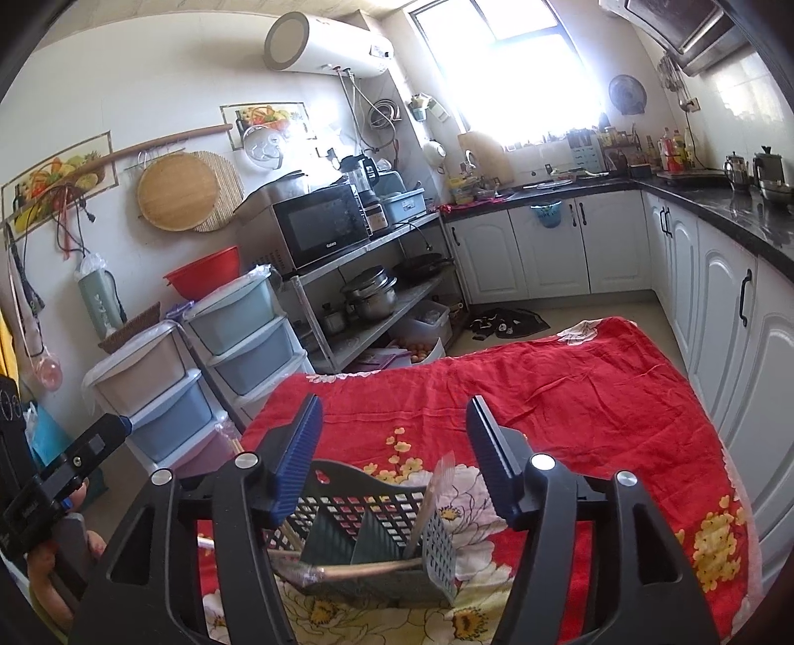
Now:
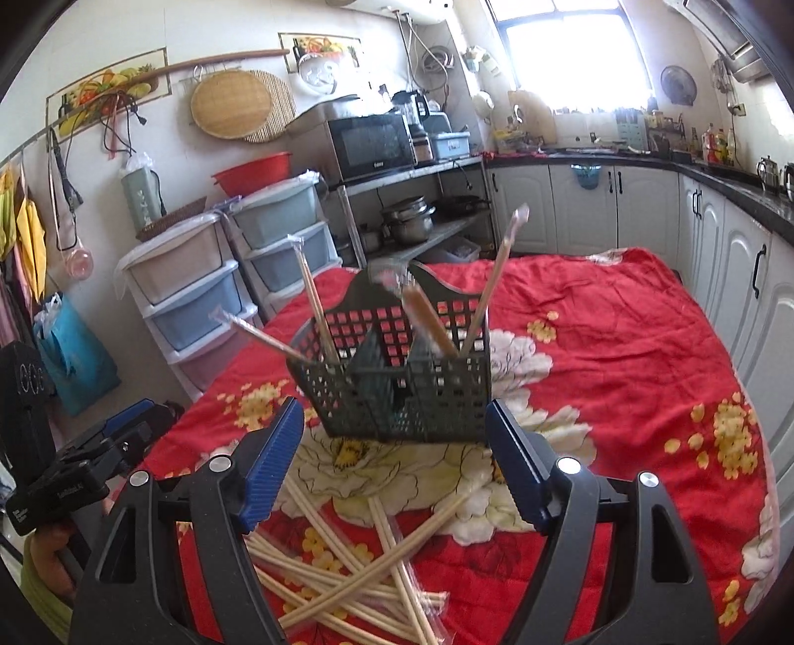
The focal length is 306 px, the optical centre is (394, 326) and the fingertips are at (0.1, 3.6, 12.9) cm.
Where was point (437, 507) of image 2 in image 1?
out of view
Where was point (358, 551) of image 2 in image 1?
out of view
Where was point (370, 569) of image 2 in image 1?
out of view
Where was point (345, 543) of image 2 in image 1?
out of view
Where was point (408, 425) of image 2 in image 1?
[370, 592]
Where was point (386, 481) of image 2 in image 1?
[358, 638]
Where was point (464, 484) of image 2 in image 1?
[429, 642]
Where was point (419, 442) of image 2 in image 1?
[383, 605]
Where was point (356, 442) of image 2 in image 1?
[326, 603]
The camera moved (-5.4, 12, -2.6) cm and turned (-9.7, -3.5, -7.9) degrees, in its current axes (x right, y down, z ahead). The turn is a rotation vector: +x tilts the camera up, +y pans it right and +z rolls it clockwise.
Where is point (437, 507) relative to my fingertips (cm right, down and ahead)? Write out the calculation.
Match in image 1: out of view, so can't triangulate
Estimated depth ≈ 21.2 cm
Right of the camera ≈ 3.5 cm
Down from the camera ≈ 14.5 cm
From the fingertips = (right, down, depth) - fingertips = (3.5, 14.5, 21.2) - (0.1, 3.6, 12.9) = (3.4, 10.9, 8.3) cm
Between the fingers? no
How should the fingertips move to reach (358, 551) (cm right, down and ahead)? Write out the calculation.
Match in image 1: out of view, so can't triangulate
Estimated depth ≈ 19.3 cm
Right of the camera ≈ -2.9 cm
Down from the camera ≈ 18.0 cm
From the fingertips = (right, down, depth) - fingertips = (-2.9, 18.0, 19.3) - (0.1, 3.6, 12.9) = (-3.0, 14.4, 6.4) cm
Between the fingers? no
